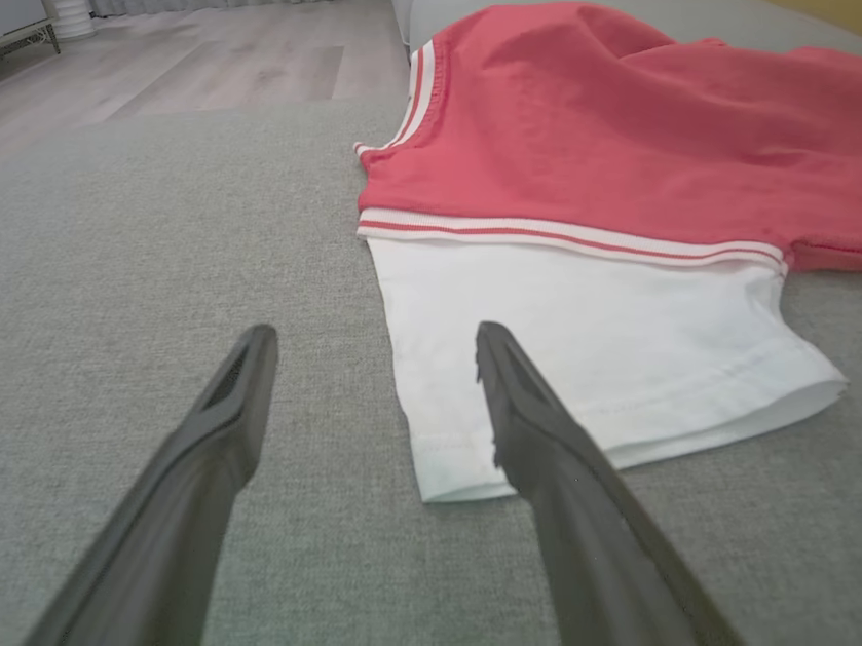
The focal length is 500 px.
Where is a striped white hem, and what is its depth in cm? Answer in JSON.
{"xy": [385, 223], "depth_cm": 22.5}
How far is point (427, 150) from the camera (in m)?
0.276
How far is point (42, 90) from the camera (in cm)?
194.0
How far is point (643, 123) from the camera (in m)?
0.254
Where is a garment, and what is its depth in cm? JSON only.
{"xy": [617, 169], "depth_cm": 23.8}
